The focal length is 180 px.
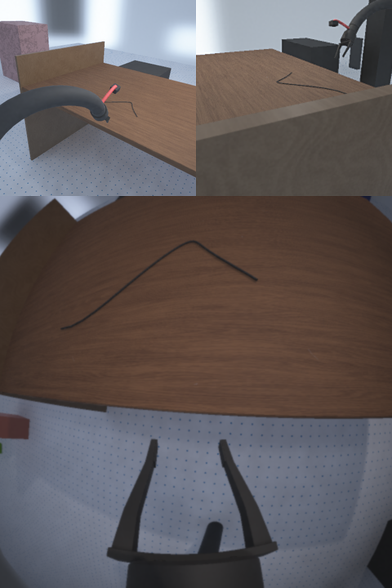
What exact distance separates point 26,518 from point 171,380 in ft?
8.736

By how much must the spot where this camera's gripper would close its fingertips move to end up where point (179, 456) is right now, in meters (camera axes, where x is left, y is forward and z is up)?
(0.079, 0.770, -0.299)

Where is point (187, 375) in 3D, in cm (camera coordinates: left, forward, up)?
(1.1, 23.3, 2.1)

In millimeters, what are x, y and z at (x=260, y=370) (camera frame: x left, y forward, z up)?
(-79, 215, 26)

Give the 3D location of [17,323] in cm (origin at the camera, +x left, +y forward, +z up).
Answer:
(67.3, 41.9, 26.6)

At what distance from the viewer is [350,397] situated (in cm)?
18.1

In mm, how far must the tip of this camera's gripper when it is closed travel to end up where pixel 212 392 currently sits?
89

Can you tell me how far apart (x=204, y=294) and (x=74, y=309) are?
29.8cm

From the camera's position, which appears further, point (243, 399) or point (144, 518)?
point (144, 518)

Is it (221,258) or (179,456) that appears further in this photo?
(179,456)

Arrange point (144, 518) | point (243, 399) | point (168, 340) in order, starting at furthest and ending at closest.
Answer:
point (144, 518) → point (168, 340) → point (243, 399)

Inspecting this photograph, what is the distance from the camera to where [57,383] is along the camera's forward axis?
0.288 metres

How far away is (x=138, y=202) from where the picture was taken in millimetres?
403

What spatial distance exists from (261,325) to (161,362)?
14.6cm

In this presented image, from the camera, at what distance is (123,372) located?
0.837ft

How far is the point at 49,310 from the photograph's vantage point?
0.354 metres

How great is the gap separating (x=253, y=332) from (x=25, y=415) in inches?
84.70

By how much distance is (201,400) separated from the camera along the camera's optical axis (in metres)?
0.223

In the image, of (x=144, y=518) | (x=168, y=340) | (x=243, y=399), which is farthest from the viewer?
(x=144, y=518)

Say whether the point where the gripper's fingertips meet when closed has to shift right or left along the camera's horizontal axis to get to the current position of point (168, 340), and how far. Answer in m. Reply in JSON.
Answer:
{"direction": "left", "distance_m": 0.032}

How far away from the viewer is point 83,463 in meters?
1.038

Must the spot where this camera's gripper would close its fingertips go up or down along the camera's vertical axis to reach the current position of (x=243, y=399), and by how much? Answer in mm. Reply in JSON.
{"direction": "up", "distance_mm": 34}

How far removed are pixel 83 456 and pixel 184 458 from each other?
73.5 cm

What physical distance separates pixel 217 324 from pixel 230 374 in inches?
2.86

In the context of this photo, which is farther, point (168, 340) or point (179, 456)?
point (179, 456)

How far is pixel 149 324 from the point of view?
0.260 m

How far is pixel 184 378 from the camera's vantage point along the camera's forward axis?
0.233 metres
